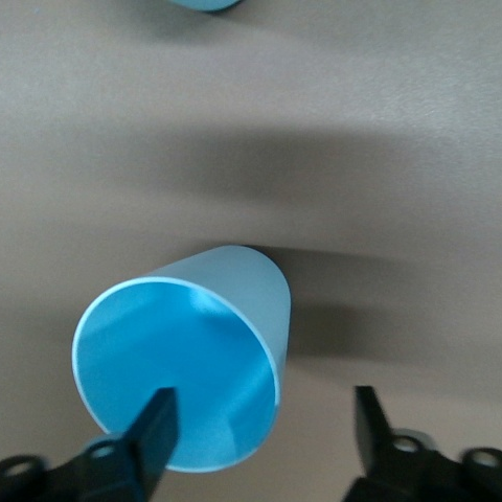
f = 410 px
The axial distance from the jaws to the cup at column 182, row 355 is four centimetres.
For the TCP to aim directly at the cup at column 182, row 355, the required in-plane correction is four centimetres left and zero centimetres up.
